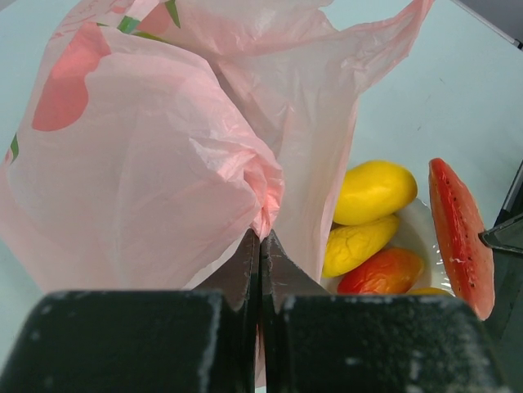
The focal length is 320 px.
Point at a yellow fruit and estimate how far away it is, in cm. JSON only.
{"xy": [378, 188], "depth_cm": 33.4}
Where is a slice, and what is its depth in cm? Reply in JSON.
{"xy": [458, 223], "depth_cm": 29.9}
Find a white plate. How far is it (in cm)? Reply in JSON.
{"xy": [414, 237], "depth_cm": 39.1}
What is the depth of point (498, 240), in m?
0.305
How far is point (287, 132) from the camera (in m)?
0.350
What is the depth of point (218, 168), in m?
0.131
